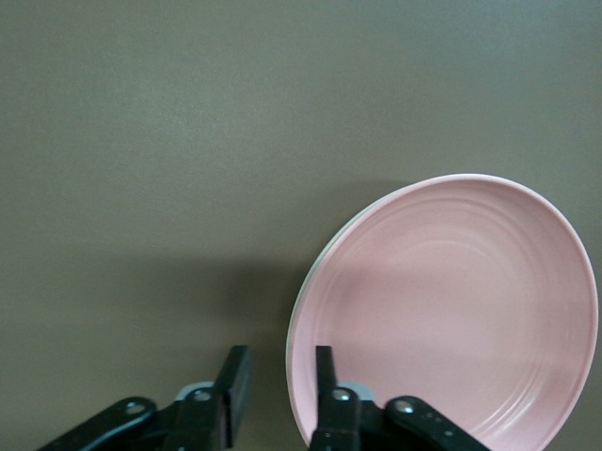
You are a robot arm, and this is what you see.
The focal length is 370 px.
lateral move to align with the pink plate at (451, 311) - Right 90 millimeters.
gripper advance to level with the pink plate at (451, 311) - 32 millimeters.
